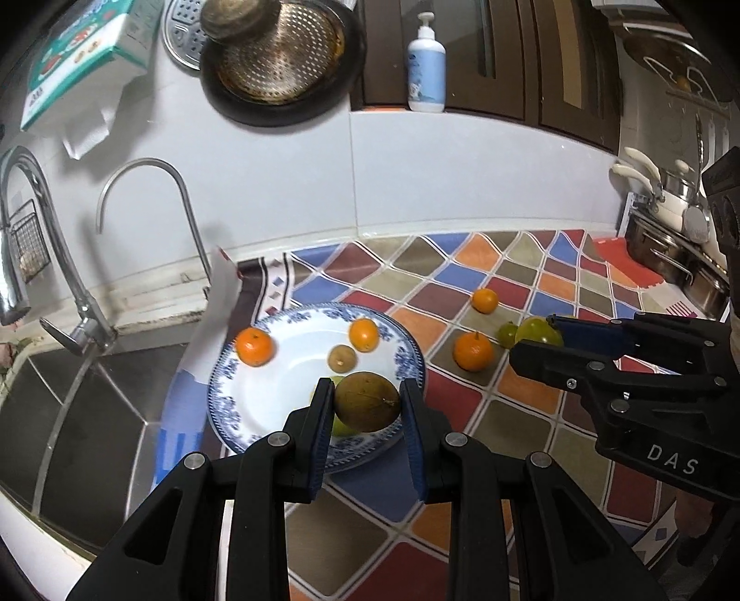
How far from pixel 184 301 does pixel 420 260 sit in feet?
1.34

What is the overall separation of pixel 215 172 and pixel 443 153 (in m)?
0.35

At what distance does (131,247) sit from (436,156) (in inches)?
21.47

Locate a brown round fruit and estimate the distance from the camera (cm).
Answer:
(366,401), 10.2 cm

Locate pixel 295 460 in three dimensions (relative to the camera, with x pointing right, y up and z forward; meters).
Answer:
(-0.020, -0.042, 0.072)

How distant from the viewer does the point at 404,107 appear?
1.252 feet

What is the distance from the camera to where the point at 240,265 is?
41.1 cm

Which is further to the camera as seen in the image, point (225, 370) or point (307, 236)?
point (307, 236)

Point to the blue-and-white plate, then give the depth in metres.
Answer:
(296,352), 0.306 metres

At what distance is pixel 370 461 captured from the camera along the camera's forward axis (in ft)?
0.67

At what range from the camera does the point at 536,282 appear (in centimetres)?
40.6

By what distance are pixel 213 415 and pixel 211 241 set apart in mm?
300

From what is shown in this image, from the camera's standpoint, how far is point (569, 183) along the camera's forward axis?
1.474 ft

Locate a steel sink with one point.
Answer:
[79, 393]

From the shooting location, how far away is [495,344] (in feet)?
0.99

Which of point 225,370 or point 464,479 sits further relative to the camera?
point 225,370

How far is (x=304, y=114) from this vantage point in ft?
1.02

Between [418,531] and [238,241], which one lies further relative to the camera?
[238,241]

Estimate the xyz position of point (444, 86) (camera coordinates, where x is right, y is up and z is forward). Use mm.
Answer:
(124, 362, 332)

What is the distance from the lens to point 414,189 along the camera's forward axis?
16.67 inches
